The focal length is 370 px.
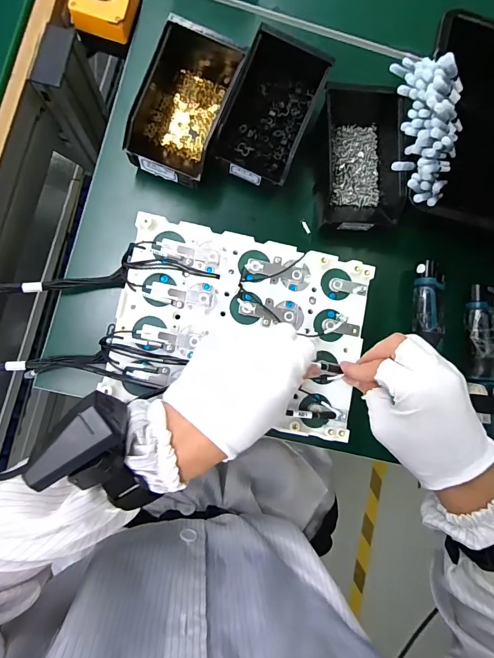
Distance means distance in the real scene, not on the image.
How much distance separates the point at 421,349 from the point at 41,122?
56.2 centimetres

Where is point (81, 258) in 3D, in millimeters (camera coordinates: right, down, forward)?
(-220, -93, 492)

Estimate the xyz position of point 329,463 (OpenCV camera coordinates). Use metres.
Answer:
(0.128, 0.209, 0.572)

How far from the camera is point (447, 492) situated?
0.29 metres

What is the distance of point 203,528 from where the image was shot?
1.389 feet

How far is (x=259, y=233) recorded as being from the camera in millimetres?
525

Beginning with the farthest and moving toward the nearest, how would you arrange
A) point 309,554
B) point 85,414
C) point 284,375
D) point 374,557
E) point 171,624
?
point 374,557, point 309,554, point 171,624, point 284,375, point 85,414

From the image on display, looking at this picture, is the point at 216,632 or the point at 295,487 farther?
the point at 295,487

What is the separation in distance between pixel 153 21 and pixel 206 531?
2.190 feet

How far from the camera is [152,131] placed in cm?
50.0

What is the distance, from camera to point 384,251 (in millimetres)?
529

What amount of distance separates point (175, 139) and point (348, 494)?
111.1 cm

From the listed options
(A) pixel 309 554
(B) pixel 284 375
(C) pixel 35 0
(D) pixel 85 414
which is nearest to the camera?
(D) pixel 85 414

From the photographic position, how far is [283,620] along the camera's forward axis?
1.069 ft

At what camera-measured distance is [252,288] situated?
1.165 ft

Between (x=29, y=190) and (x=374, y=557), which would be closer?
(x=29, y=190)

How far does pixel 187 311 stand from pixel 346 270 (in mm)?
161

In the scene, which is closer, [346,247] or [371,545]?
[346,247]

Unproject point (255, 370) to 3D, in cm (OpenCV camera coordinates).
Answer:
(0.6, 3.1, 27.3)

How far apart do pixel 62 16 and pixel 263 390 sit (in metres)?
0.58

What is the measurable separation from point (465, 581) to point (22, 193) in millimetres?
665

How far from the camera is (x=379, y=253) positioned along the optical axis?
0.53m

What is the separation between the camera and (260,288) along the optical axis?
357mm
